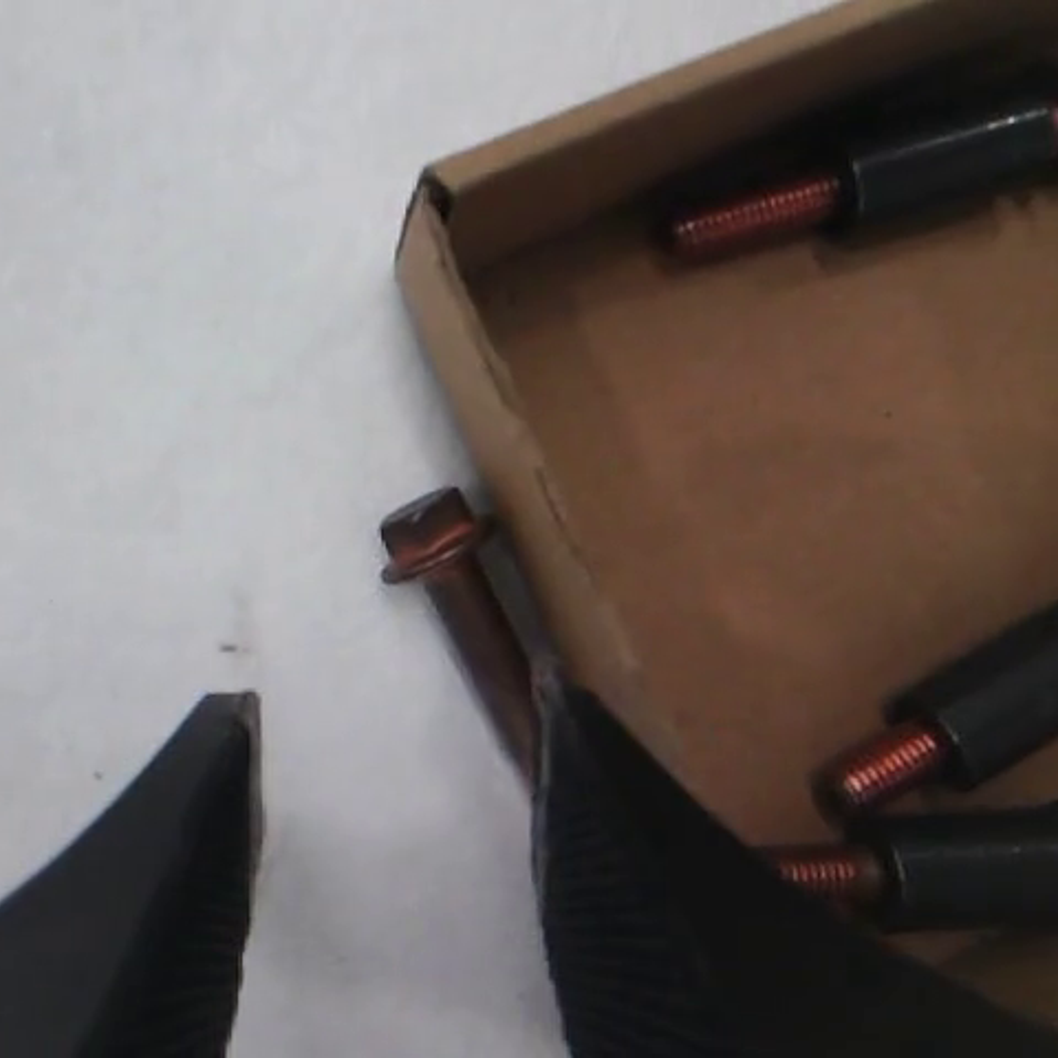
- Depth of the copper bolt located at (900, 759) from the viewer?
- 18 centimetres
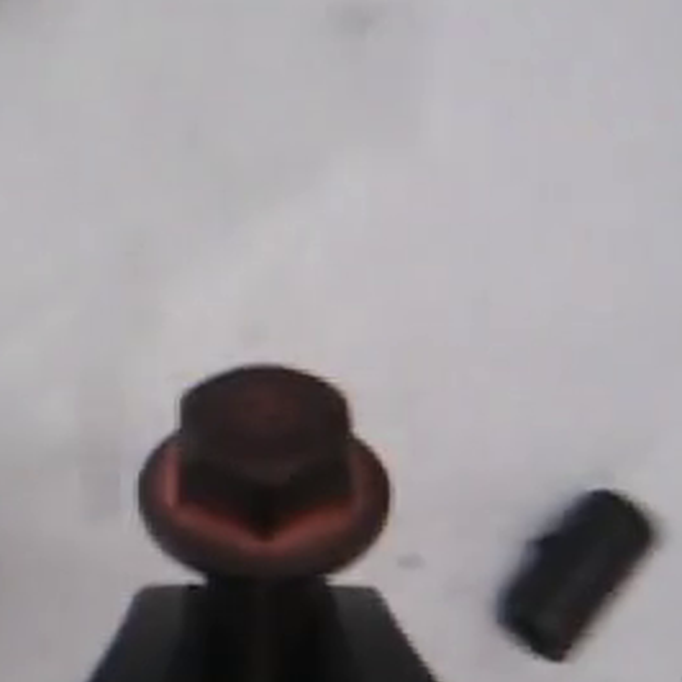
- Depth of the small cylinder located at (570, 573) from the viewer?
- 24 centimetres
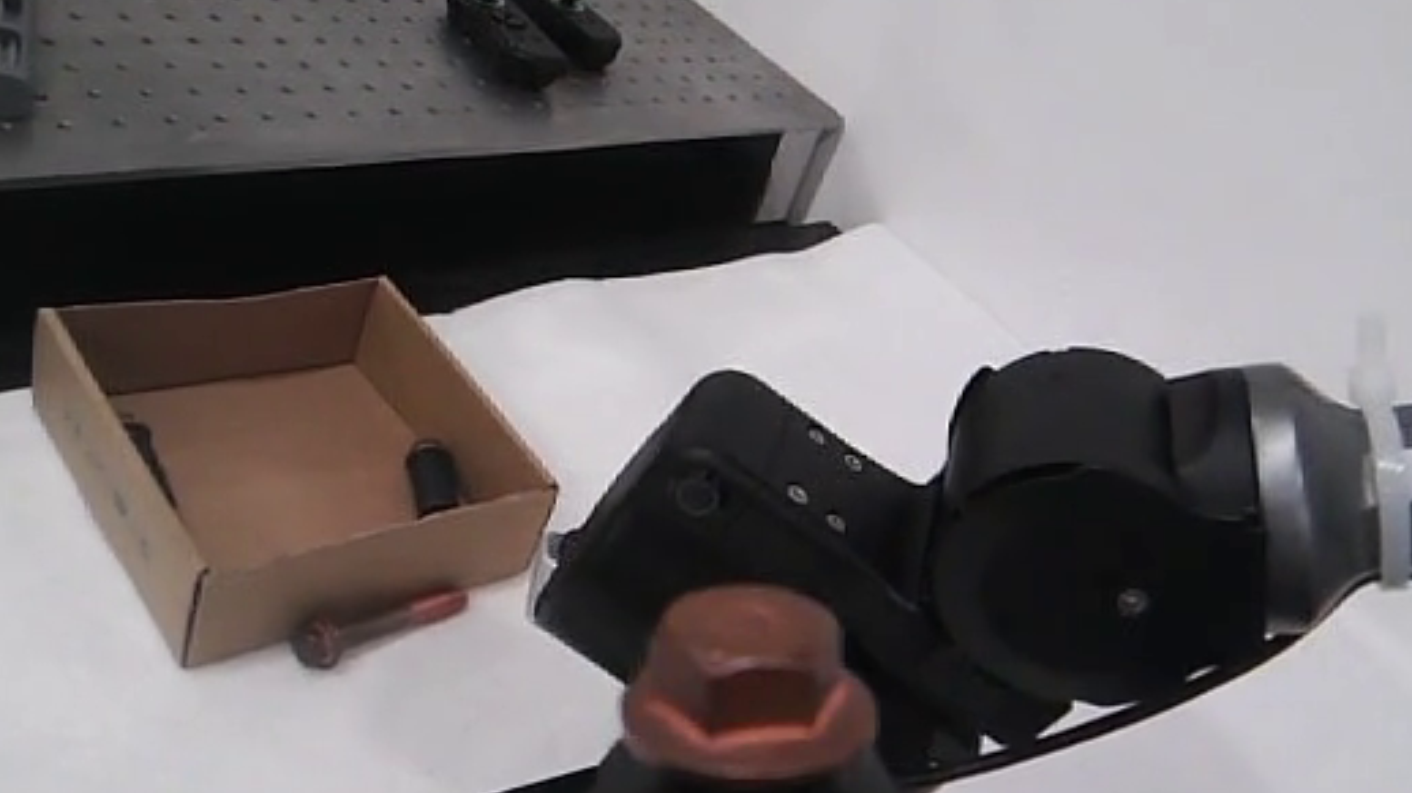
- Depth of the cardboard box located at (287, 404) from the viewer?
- 60 centimetres
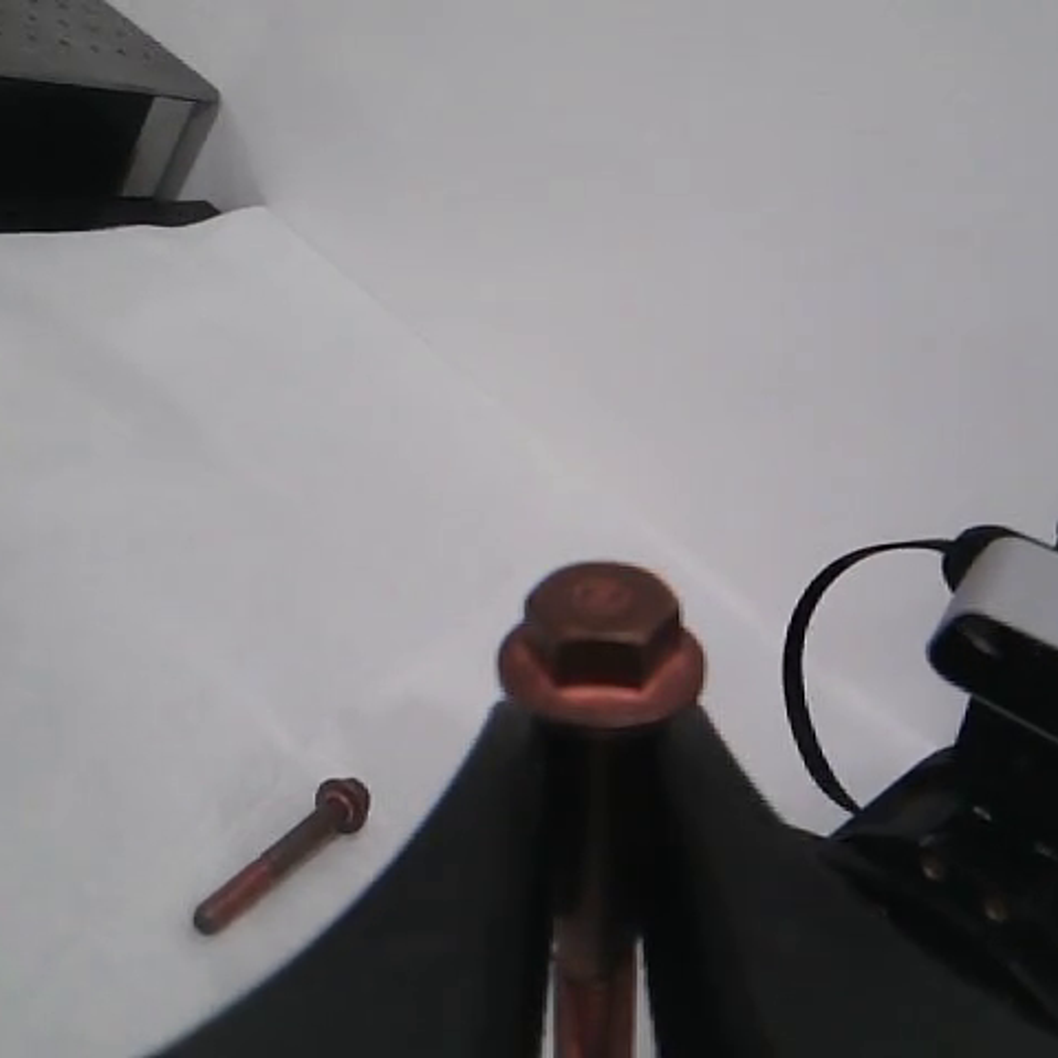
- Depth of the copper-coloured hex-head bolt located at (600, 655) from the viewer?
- 9 centimetres
